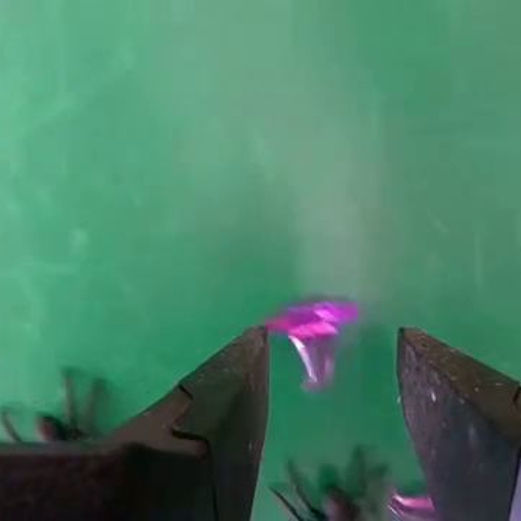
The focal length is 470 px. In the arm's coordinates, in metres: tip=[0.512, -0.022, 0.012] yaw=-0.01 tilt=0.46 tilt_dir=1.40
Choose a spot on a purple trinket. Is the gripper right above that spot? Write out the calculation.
Purple trinket: pixel (314, 324)
Where the gripper would land: (328, 343)
Gap right in the image ≈ -0.003 m
Gap up in the image ≈ 0.005 m
Image right, in the arm's axes = (cos(yaw), sin(yaw)) = (cos(-0.01), sin(-0.01)) = (1.000, -0.010)
Image up, in the arm's axes = (-sin(yaw), cos(yaw)) = (0.010, 1.000)
Move = gap right × image right + gap up × image up = -0.003 × (1.000, -0.010) + 0.005 × (0.010, 1.000) = (-0.003, 0.005) m
New position = tip + move = (0.512, -0.022) + (-0.003, 0.005) = (0.509, -0.017) m
Distance to move = √((-0.003)² + 0.005²) = 0.006 m
Lined up (within 0.02 m)? 0.006 < 0.02, so yes
